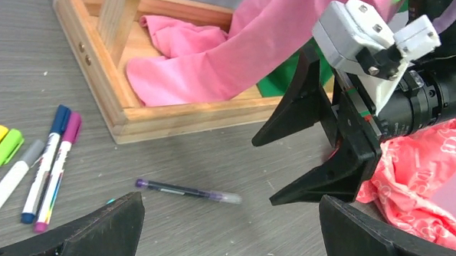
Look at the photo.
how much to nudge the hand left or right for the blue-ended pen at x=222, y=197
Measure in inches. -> 0.6 inches left
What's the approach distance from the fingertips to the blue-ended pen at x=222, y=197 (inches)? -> Approx. 5.5 inches
